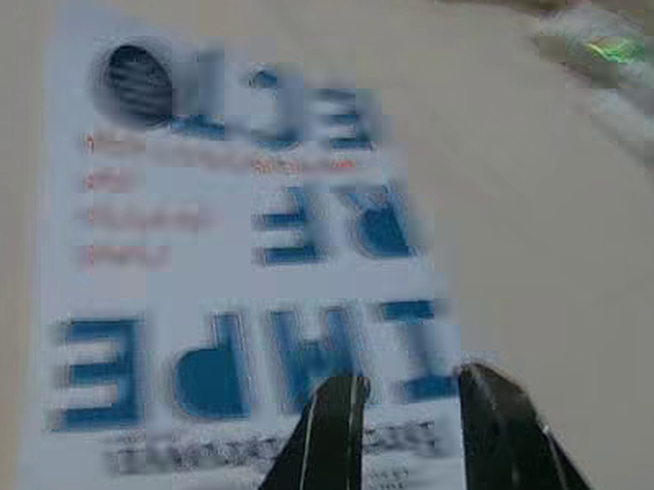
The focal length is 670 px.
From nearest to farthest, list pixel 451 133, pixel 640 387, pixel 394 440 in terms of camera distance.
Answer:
1. pixel 394 440
2. pixel 640 387
3. pixel 451 133

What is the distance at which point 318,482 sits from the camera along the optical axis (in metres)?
0.08

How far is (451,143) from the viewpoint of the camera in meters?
0.32

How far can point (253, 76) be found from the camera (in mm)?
301

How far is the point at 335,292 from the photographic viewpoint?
0.24 metres

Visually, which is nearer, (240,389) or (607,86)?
(240,389)

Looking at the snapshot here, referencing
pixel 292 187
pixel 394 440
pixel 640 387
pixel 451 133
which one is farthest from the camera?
pixel 451 133

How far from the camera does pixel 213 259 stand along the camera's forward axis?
0.795 feet

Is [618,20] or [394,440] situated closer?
[394,440]

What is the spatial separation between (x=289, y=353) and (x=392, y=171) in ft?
0.36

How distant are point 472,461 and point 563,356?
0.16 meters

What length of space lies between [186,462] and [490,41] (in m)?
0.28

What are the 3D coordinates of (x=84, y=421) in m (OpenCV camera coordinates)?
(-0.069, 0.051, 0.192)

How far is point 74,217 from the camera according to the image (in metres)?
0.24

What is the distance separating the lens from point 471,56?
1.192ft

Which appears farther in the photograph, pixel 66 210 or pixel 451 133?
pixel 451 133

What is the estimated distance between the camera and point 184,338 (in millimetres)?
219

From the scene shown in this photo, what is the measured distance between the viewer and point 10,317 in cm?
26.4

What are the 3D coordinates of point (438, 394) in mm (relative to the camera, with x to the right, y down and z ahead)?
(38, 51, 223)

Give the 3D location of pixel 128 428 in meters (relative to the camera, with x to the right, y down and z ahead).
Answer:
(-0.057, 0.053, 0.193)

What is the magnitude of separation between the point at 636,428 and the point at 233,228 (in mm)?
161

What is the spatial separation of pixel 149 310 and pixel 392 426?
8.8 centimetres

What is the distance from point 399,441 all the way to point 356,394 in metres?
0.12
